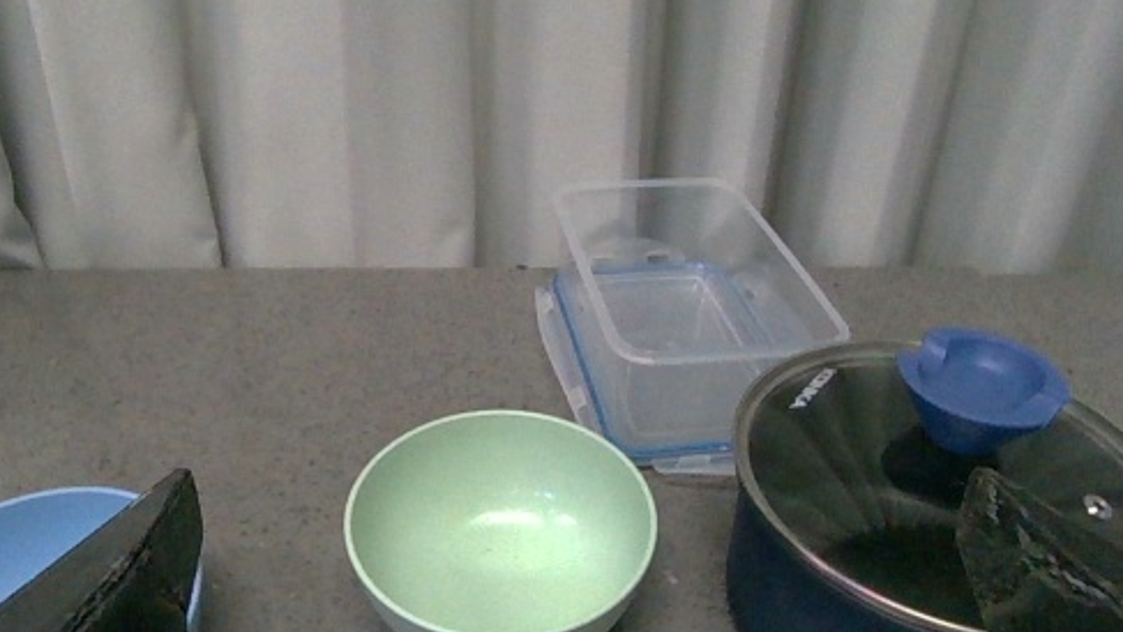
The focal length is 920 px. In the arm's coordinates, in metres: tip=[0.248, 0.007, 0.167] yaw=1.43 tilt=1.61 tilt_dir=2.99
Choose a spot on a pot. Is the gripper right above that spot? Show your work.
Pot: pixel (852, 607)
Spot straight below the gripper: below the picture
Error right in the picture ≈ 0.116 m
Error up in the picture ≈ 0.153 m
Picture right, in the arm's axes = (cos(yaw), sin(yaw)) = (cos(1.43), sin(1.43)) = (0.140, 0.990)
Picture up, in the arm's axes = (-sin(yaw), cos(yaw)) = (-0.990, 0.140)
Move = error right × picture right + error up × picture up = 0.116 × (0.140, 0.990) + 0.153 × (-0.990, 0.140) = (-0.135, 0.136) m
Target = tip + move = (0.248, 0.007) + (-0.135, 0.136) = (0.113, 0.143) m
Distance to move = √((-0.135)² + 0.136²) = 0.192 m
Lined up (within 0.02 m)? 0.192 ≥ 0.02, so no
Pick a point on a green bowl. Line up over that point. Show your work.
Green bowl: pixel (499, 529)
Spot straight below the gripper: below the picture
Error right in the picture ≈ -0.009 m
Error up in the picture ≈ 0.261 m
Picture right, in the arm's axes = (cos(yaw), sin(yaw)) = (cos(1.43), sin(1.43)) = (0.140, 0.990)
Picture up, in the arm's axes = (-sin(yaw), cos(yaw)) = (-0.990, 0.140)
Move = error right × picture right + error up × picture up = -0.009 × (0.140, 0.990) + 0.261 × (-0.990, 0.140) = (-0.260, 0.028) m
Target = tip + move = (0.248, 0.007) + (-0.260, 0.028) = (-0.012, 0.035) m
Distance to move = √((-0.260)² + 0.028²) = 0.262 m
Already lined up (within 0.02 m)? 0.262 ≥ 0.02, so no
